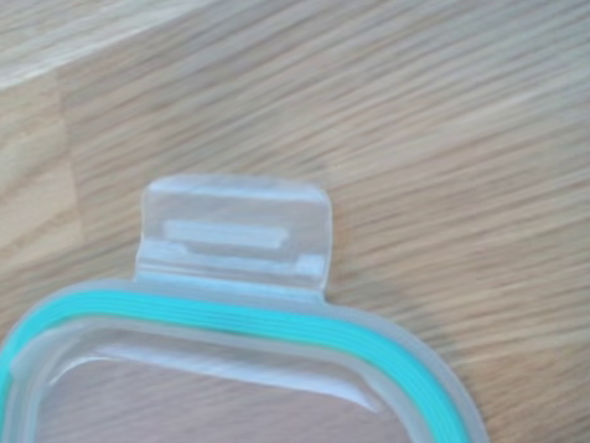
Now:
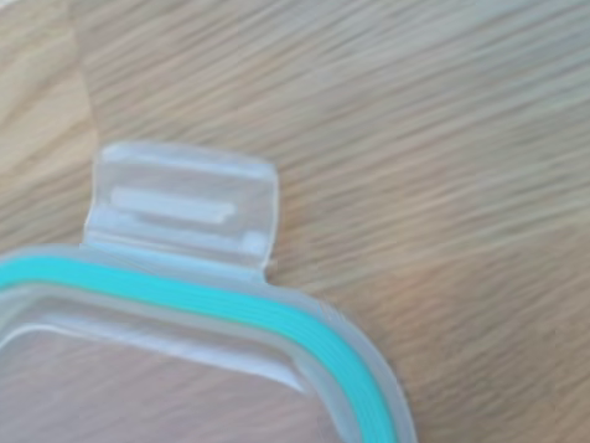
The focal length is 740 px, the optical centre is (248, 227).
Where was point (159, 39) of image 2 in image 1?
[146, 136]
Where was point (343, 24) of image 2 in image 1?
[323, 137]
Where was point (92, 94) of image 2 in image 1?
[79, 185]
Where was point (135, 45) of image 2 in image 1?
[123, 140]
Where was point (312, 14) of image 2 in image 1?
[294, 124]
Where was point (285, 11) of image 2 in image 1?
[268, 120]
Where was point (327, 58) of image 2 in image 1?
[307, 169]
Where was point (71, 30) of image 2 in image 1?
[62, 120]
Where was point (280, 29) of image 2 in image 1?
[263, 136]
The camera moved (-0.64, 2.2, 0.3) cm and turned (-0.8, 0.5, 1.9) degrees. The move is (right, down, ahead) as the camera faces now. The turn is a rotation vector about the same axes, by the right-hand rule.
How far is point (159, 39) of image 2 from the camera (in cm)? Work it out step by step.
Match in image 1: (146, 136)
Lens distortion: small
With the camera's turn undone = (146, 136) rotated by (0.8, -0.5, -1.9) degrees = (136, 129)
Disparity in y = 129 - 39 = 90 px
Pixels from centre = 129 - 227 = -98 px
Depth = (focal length * move down - pixels from centre * move ahead) / disparity = (740 * 2.2 - (-98) * 0.3) / 90 = (1628 - (-29.4)) / 90 = 1657.4 / 90 = 18.4 cm
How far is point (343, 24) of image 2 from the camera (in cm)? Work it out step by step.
Match in image 1: (323, 137)
Lens distortion: small
With the camera's turn undone = (323, 137) rotated by (0.8, -0.5, -1.9) degrees = (313, 124)
Disparity in y = 124 - 24 = 100 px
Pixels from centre = 124 - 227 = -103 px
Depth = (focal length * move down - pixels from centre * move ahead) / disparity = (740 * 2.2 - (-103) * 0.3) / 100 = (1628 - (-30.9)) / 100 = 1658.9 / 100 = 16.6 cm
